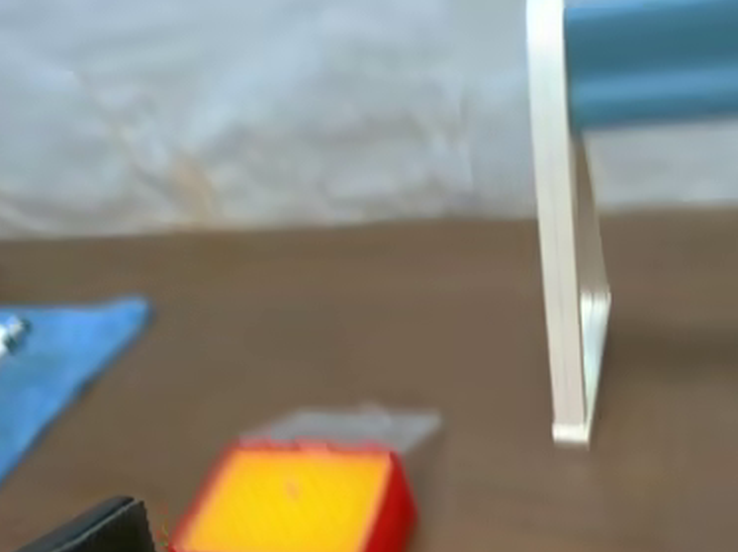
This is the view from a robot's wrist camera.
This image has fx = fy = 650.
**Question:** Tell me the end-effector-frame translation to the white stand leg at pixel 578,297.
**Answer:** 0.076m right; 0.115m down; 0.288m forward.

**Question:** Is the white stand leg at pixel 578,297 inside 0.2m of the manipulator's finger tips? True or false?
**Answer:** False.

